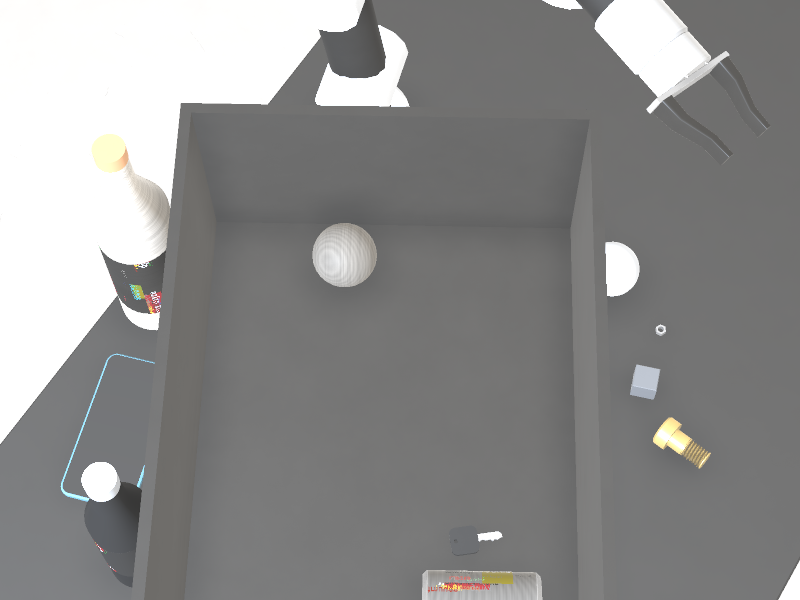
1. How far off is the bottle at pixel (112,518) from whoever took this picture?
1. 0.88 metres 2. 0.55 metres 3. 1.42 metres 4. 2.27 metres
3
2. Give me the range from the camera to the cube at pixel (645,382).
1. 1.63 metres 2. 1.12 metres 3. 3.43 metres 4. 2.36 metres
1
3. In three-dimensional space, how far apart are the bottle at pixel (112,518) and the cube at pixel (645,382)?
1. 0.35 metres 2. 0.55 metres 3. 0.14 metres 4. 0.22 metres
2
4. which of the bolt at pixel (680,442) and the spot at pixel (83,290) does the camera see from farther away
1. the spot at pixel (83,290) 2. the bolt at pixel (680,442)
1
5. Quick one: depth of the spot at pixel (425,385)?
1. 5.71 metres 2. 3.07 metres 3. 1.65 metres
3
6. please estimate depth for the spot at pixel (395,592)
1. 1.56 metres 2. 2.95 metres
1
